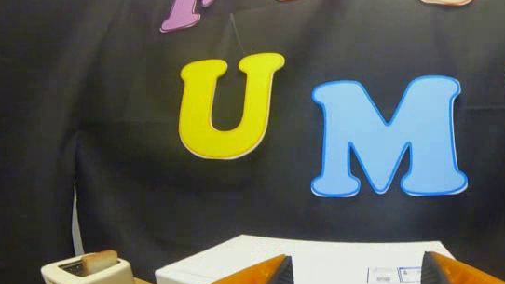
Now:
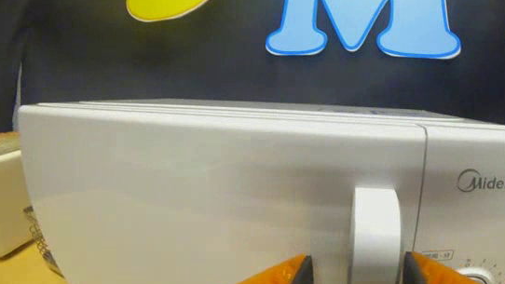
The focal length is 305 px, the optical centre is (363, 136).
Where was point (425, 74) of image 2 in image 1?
[440, 206]
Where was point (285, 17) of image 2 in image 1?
[324, 164]
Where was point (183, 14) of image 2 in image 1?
[236, 157]
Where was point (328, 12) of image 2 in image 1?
[359, 160]
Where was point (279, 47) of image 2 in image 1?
[322, 191]
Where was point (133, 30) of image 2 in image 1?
[188, 158]
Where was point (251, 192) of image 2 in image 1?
out of view
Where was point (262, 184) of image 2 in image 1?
out of view
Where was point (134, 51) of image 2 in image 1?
[193, 181]
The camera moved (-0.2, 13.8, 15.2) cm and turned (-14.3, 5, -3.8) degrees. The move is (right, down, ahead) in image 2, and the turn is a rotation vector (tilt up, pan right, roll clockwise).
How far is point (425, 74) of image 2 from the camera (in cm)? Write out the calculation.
Same point in image 1: (440, 206)
Lens distortion: too large to triangulate
Depth by eye ~ 50.8 cm
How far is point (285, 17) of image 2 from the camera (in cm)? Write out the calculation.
Same point in image 1: (324, 164)
Lens distortion: too large to triangulate
Depth by eye ~ 49.0 cm
